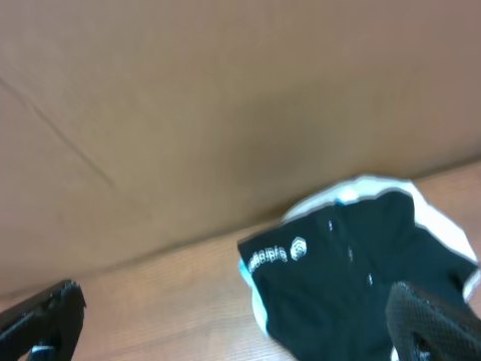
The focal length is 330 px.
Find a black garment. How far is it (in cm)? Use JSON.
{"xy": [323, 291], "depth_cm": 37.5}
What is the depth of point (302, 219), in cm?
43.9
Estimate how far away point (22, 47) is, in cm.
26.9
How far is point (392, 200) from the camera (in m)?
0.41
